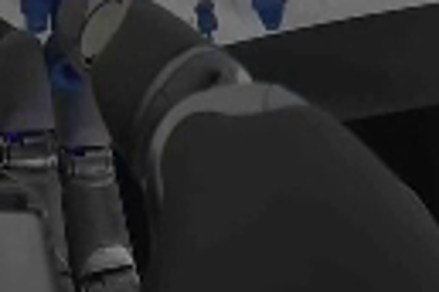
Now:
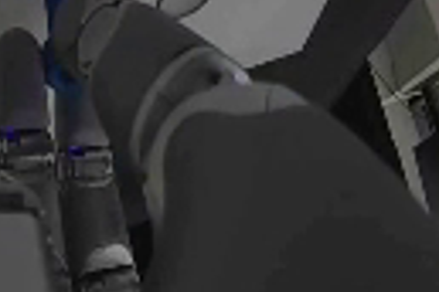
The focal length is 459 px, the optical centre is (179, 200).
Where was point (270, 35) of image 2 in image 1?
out of view
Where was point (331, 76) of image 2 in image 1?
out of view
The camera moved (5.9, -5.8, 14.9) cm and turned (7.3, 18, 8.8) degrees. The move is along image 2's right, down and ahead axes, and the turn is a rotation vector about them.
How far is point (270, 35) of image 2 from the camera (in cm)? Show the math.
In image 1: out of view, so can't triangulate
Depth: about 24.0 cm
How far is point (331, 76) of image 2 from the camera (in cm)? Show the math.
In image 1: out of view, so can't triangulate
Depth: about 36.1 cm
